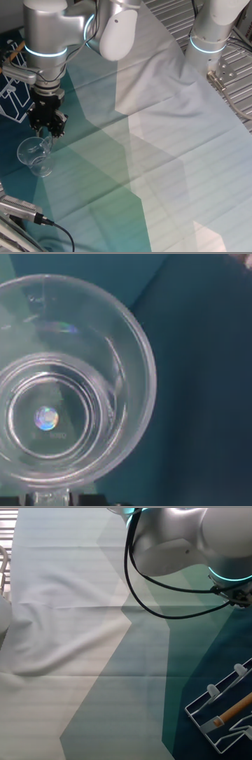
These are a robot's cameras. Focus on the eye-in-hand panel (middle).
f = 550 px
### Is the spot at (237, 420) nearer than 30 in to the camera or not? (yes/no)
Yes

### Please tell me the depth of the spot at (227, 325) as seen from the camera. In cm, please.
37.9 cm

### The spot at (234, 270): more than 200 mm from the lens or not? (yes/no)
Yes

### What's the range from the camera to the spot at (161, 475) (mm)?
382 mm

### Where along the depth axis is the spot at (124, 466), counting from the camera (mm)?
377 mm

